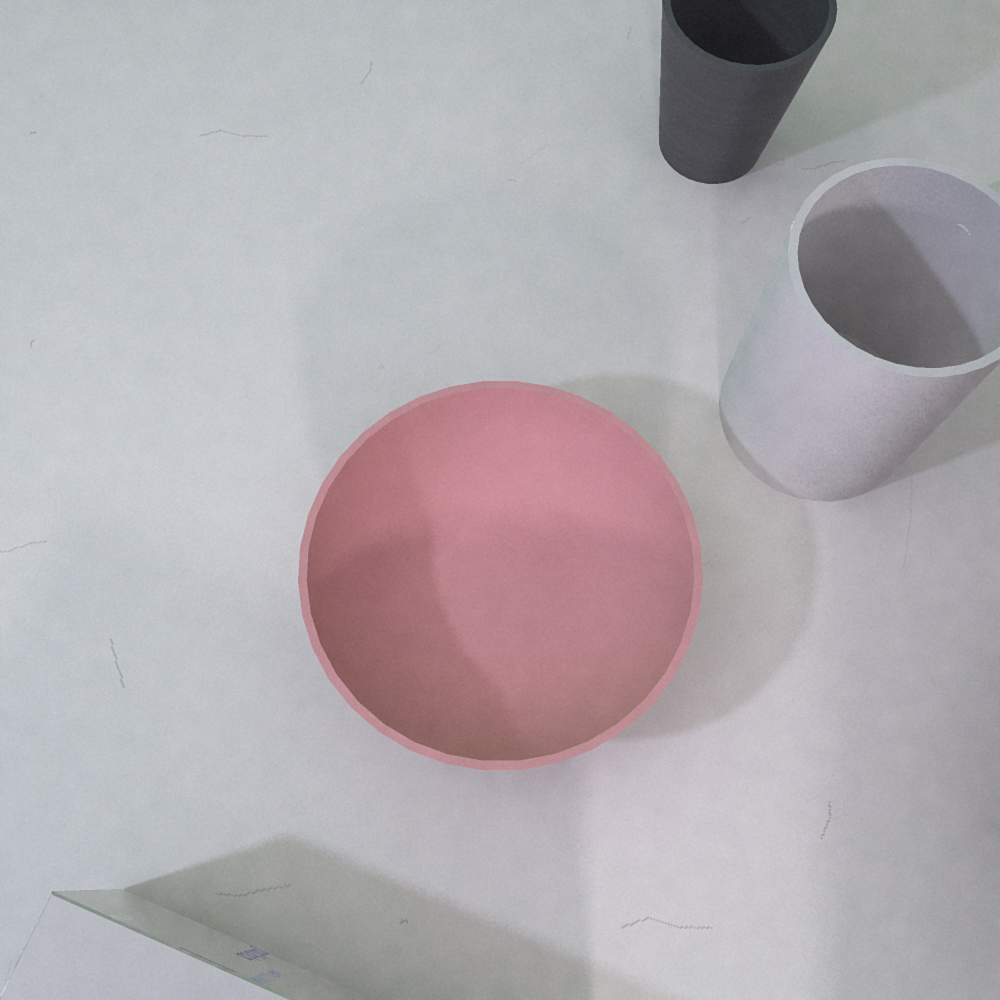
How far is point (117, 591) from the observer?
407 millimetres

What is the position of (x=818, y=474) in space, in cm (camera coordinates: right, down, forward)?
(11.9, -1.0, 39.4)

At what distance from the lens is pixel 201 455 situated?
42.6 cm

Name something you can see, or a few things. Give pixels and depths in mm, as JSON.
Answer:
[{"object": "cup", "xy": [725, 96], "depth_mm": 407}, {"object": "bowl", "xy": [500, 575], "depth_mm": 405}]

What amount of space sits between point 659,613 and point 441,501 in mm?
95

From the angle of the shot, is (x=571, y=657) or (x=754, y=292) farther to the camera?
(x=754, y=292)

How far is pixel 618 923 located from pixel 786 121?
0.35 metres

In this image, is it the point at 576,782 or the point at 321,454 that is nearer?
the point at 576,782

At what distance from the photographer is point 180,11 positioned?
1.650 ft

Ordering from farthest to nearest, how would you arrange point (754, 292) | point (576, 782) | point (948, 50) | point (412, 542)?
point (948, 50) > point (754, 292) > point (412, 542) > point (576, 782)

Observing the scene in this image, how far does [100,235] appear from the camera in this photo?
0.46m

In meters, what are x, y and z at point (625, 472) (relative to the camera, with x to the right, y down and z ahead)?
(0.047, -0.010, 0.392)

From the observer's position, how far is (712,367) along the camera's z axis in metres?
0.44

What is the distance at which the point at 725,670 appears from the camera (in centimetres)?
39.6

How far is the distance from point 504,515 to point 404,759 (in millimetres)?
100

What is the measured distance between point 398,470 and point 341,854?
14.1cm

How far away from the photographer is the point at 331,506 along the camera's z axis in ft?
1.24

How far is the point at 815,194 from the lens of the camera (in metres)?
0.34
